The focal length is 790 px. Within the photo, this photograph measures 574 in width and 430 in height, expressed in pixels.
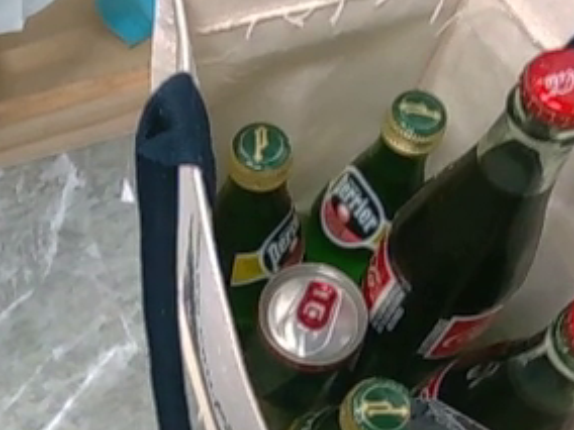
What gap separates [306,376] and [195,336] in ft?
0.446

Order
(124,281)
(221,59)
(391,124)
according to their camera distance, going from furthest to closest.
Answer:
(124,281)
(391,124)
(221,59)

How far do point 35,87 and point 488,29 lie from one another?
0.345 metres

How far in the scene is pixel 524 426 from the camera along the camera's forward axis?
0.306 m

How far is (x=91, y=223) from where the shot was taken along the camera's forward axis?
0.530 m

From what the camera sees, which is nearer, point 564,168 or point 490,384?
point 490,384

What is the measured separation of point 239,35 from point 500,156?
0.116 metres

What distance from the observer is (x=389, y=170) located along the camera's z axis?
0.391 metres

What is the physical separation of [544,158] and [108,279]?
1.040 feet

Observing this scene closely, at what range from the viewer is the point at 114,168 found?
55.4 centimetres

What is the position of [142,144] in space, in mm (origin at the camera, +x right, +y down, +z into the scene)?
(-49, -24, 271)

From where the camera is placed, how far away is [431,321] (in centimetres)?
34.8

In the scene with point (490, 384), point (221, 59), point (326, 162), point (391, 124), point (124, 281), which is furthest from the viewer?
point (124, 281)

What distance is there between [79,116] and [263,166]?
0.747ft

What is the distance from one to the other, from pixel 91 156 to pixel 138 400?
0.599 ft

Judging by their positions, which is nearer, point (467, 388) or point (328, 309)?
point (467, 388)

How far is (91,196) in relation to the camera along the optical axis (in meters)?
0.541

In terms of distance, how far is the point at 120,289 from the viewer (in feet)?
1.666

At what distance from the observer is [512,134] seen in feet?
0.897

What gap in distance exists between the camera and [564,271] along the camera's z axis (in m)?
0.379

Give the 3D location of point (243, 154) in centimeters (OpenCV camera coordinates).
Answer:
(-1.9, -2.5, 34.6)

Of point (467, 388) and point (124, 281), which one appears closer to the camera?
point (467, 388)

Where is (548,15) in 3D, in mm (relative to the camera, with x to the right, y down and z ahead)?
(99, -75, 325)
